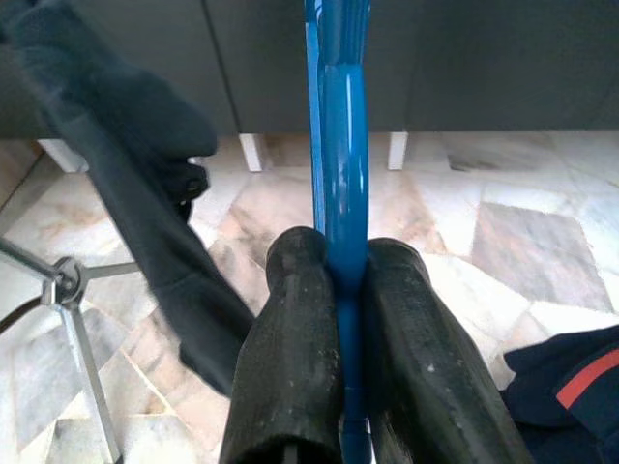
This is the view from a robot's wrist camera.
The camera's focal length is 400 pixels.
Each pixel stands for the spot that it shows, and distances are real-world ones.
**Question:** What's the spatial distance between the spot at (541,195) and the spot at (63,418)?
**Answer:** 48.1 in

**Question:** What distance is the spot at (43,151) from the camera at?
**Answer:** 50.2 in

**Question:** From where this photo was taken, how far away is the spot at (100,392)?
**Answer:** 26.9 in

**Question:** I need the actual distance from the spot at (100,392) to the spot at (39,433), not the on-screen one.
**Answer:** 8.8 in

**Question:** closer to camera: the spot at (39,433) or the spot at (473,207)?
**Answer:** the spot at (39,433)

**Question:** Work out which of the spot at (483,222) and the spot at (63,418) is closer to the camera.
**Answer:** the spot at (63,418)

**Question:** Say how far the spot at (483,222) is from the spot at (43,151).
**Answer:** 53.9 in

